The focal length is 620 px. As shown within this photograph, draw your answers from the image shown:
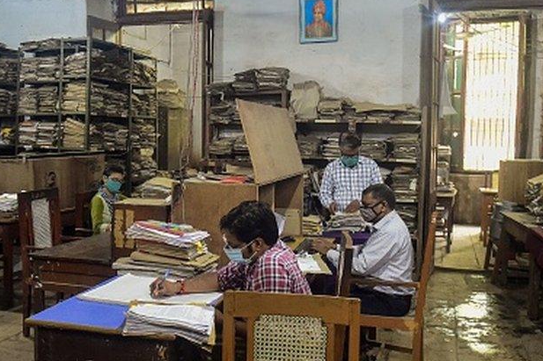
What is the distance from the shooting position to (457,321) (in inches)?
224

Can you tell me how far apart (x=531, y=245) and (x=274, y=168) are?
9.85 feet

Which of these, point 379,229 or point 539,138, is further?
point 539,138

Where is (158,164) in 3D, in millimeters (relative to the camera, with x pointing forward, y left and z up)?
(10813, 1974, 277)

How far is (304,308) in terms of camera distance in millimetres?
2236

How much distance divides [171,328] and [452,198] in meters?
6.73

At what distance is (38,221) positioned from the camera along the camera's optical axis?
496 centimetres

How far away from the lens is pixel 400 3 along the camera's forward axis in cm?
724

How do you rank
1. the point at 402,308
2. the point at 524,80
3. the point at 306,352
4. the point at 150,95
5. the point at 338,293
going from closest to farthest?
1. the point at 306,352
2. the point at 338,293
3. the point at 402,308
4. the point at 150,95
5. the point at 524,80

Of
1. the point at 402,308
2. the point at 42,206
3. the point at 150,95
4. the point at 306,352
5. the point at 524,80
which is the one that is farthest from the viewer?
the point at 524,80

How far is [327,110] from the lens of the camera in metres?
7.12

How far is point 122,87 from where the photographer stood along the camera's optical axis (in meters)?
8.54

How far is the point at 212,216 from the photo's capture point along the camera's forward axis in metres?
3.57

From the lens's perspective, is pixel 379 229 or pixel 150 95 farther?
pixel 150 95

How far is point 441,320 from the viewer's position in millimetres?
5722

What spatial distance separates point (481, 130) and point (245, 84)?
6351 millimetres

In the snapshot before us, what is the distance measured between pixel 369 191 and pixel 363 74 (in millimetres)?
3362

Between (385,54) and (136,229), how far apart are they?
15.8 ft

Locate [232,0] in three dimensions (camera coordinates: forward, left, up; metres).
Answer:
(7.70, 0.48, 2.25)

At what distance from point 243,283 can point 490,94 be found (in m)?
10.1

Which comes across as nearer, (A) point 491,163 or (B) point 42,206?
(B) point 42,206

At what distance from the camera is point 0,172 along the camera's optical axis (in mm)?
6222

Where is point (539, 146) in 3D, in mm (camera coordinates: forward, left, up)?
(11588, -4882, 628)
